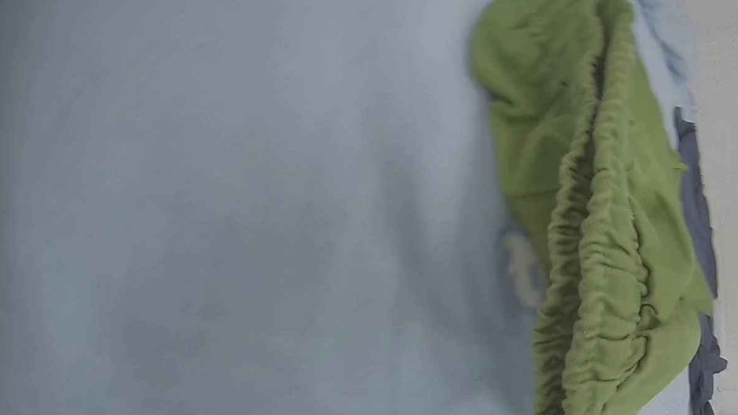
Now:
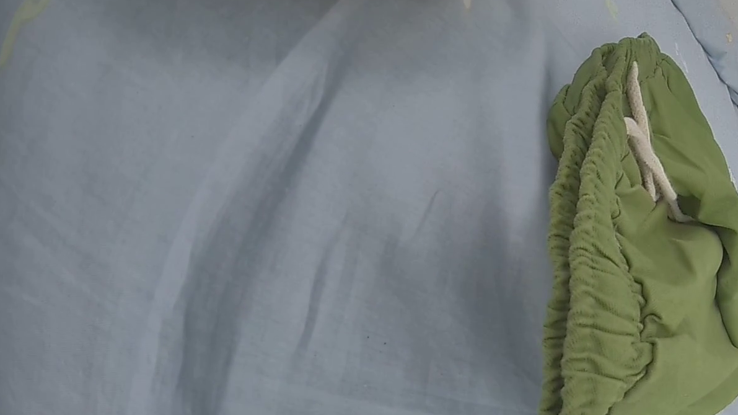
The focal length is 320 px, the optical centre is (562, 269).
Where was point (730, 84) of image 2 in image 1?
[663, 39]
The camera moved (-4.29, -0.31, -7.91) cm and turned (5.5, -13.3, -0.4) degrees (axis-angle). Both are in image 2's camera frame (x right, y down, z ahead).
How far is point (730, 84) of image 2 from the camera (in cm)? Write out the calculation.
Same point in image 1: (663, 39)
Lens distortion: too large to triangulate
Estimated depth: about 68.4 cm
